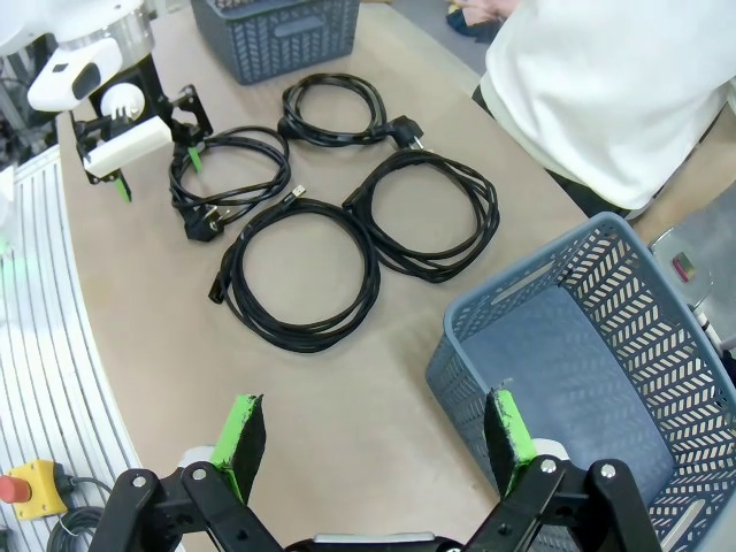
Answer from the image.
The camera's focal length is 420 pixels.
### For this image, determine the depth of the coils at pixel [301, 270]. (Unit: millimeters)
Roughly 437 millimetres

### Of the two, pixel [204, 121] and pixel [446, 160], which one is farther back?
Pixel [446, 160]

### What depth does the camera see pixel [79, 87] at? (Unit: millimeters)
Roughly 248 millimetres

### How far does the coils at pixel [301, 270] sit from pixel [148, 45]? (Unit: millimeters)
Roughly 276 millimetres

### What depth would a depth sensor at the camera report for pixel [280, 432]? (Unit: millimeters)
Roughly 363 millimetres

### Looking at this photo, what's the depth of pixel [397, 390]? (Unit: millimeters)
Roughly 389 millimetres

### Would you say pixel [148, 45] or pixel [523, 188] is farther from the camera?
Pixel [523, 188]

